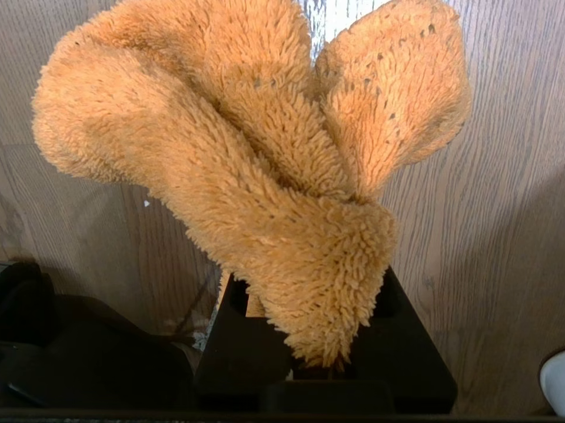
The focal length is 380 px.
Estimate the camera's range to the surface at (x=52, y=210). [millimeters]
466 millimeters
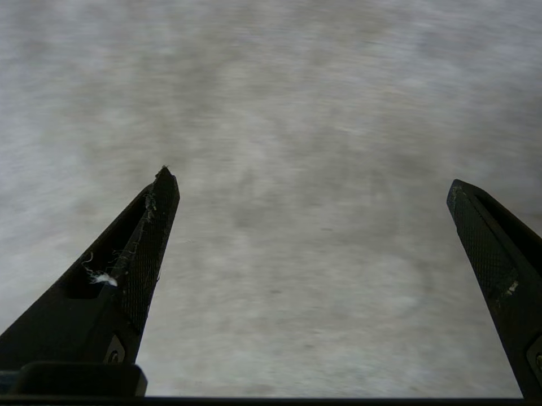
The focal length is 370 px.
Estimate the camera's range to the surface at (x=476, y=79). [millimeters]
226 millimeters
